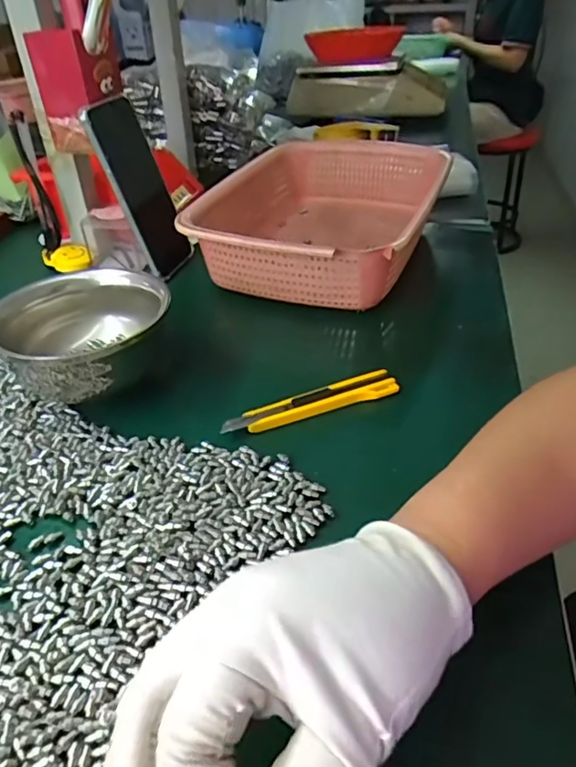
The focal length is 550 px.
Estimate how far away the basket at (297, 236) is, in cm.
58.1
